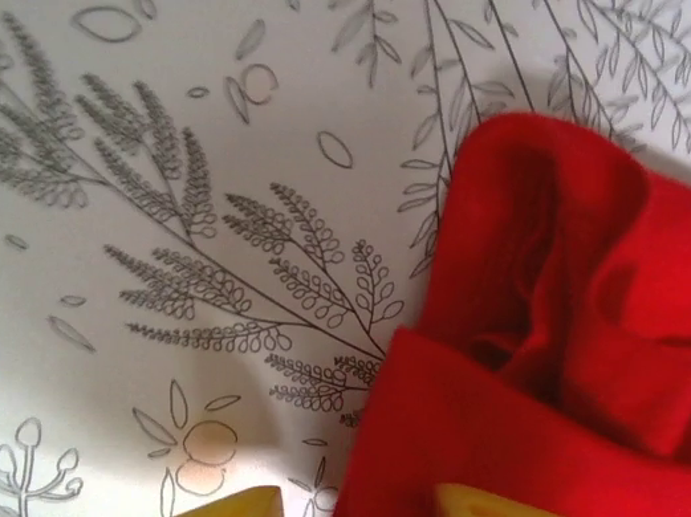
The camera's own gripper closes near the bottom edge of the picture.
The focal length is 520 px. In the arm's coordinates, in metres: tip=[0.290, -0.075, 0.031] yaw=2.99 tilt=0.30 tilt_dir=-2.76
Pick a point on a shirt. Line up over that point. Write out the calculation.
Shirt: at (582, 398)
Spot straight below the gripper: (344, 475)
Gap right in the image ≈ 0.045 m
Gap up in the image ≈ 0.015 m
Image right, in the arm's axes = (cos(yaw), sin(yaw)) = (cos(2.99), sin(2.99)) = (-0.989, 0.151)
Image up, in the arm's axes = (-sin(yaw), cos(yaw)) = (-0.151, -0.989)
Move = gap right × image right + gap up × image up = 0.045 × (-0.989, 0.151) + 0.015 × (-0.151, -0.989) = (-0.047, -0.008) m
Target = tip + move = (0.290, -0.075) + (-0.047, -0.008) = (0.243, -0.083) m
Distance to move = √((-0.047)² + (-0.008)²) = 0.048 m
Lined up before the move (within 0.02 m)? 0.048 ≥ 0.02, so no
